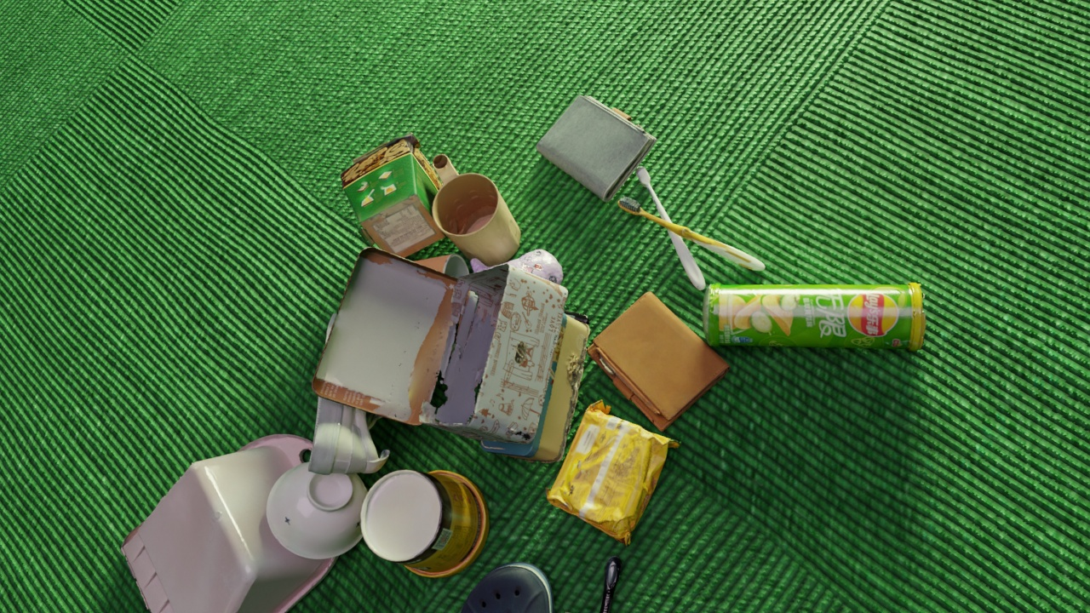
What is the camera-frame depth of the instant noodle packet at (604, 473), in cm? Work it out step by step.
Edge pixels: (634, 423), (585, 522)
Physical size across the view ~ 12.0 cm
Size in the image = sqrt((634 - 585)**2 + (522 - 423)**2) = 110 px
Focal length ~ 780 px
Depth = focal length * physical size / size in the image = 780 * 12.0 / 110 = 85.1 cm
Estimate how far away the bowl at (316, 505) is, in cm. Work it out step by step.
Edge pixels: (266, 511), (361, 511)
Physical size across the view ~ 10.7 cm
Size in the image = 361 - 266 = 95 px
Depth = focal length * physical size / size in the image = 780 * 10.7 / 95 = 87.9 cm
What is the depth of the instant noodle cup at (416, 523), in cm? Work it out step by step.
Edge pixels: (360, 523), (488, 523)
Physical size across the view ~ 14.0 cm
Size in the image = 488 - 360 = 128 px
Depth = focal length * physical size / size in the image = 780 * 14.0 / 128 = 85.3 cm
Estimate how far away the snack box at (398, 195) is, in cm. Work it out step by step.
Edge pixels: (376, 146), (422, 249)
Physical size across the view ~ 14.1 cm
Size in the image = sqrt((422 - 376)**2 + (249 - 146)**2) = 113 px
Depth = focal length * physical size / size in the image = 780 * 14.1 / 113 = 97.3 cm
